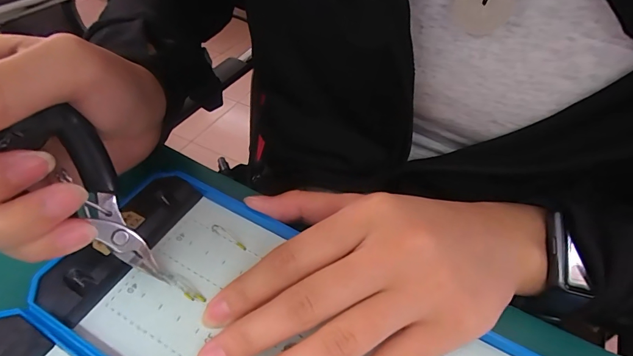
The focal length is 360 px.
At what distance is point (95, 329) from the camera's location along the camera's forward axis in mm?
147

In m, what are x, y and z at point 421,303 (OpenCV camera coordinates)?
(0.039, 0.047, 0.136)

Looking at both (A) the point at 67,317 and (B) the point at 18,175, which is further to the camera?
(A) the point at 67,317

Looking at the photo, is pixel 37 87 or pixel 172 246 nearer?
pixel 37 87

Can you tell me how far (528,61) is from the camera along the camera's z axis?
0.17 m

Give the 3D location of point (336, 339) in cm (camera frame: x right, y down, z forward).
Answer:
(0.7, 5.6, 12.7)

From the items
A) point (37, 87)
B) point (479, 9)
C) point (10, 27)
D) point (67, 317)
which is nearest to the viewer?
point (37, 87)

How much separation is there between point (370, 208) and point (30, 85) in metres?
0.12

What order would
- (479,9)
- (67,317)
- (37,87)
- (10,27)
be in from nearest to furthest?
1. (37,87)
2. (67,317)
3. (479,9)
4. (10,27)

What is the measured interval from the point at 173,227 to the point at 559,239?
7.61 inches

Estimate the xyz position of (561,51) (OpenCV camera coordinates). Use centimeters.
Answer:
(11.1, -5.7, 16.7)

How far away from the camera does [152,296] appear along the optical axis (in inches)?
6.19

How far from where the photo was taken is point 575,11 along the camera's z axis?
159 mm

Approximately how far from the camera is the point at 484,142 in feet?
0.72

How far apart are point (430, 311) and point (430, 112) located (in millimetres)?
126

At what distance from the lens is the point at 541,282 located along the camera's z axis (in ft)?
0.60

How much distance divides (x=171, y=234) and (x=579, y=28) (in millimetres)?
209

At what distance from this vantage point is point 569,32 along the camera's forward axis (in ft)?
0.53

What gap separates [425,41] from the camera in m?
0.19

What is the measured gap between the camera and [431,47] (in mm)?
194

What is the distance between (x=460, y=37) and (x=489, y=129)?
0.06 meters

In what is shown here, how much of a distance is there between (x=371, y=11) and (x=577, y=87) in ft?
0.34

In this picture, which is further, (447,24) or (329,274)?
(447,24)
